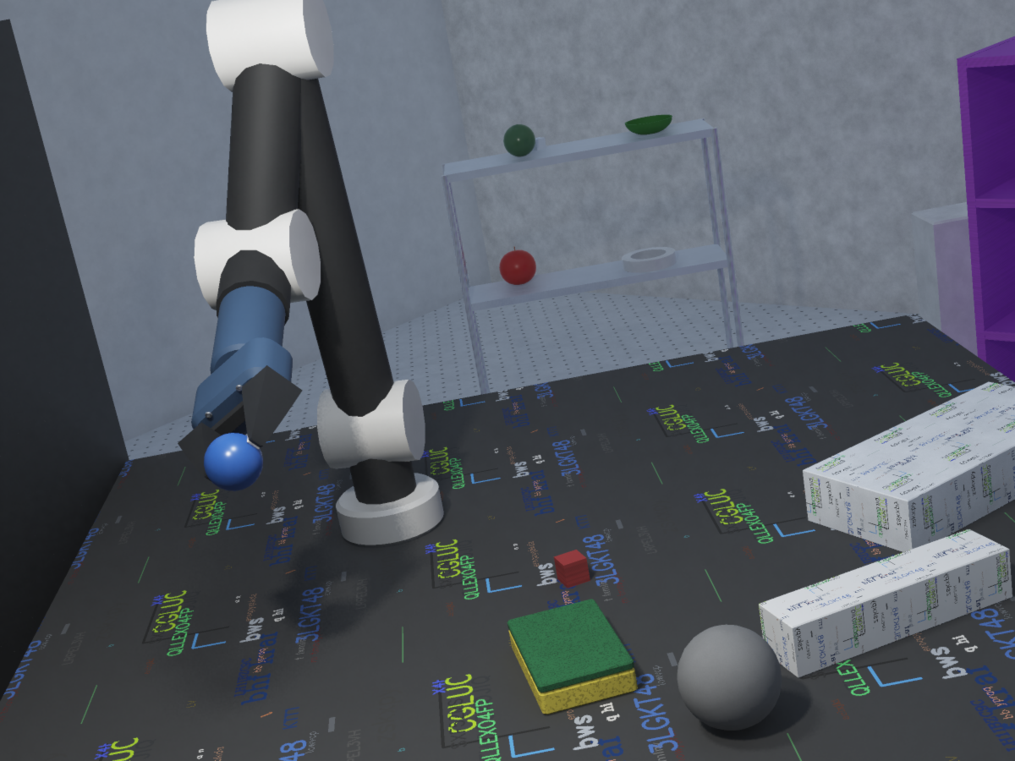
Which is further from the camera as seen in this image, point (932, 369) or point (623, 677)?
point (932, 369)

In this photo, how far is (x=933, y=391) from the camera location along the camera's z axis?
55.63 inches

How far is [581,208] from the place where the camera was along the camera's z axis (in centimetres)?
497.7

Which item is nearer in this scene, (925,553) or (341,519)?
(925,553)

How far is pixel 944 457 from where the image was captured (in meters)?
1.14

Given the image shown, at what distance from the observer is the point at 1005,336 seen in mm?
2047

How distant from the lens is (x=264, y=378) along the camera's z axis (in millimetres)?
966

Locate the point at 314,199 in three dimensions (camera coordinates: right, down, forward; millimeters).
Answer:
(-161, -151, 1168)

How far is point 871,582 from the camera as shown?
38.50 inches

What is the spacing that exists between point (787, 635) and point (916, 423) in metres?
0.34

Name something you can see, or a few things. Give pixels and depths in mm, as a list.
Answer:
- cube [572, 568]: 1134 mm

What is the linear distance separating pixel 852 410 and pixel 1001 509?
280 millimetres

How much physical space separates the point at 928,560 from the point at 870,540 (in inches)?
5.05

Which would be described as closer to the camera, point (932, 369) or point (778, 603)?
point (778, 603)

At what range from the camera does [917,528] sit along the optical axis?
1086 mm

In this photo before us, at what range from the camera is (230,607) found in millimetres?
1211

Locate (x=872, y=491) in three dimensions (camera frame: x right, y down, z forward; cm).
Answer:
(28.8, 8.8, 110.3)

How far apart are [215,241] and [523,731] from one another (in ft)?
1.52
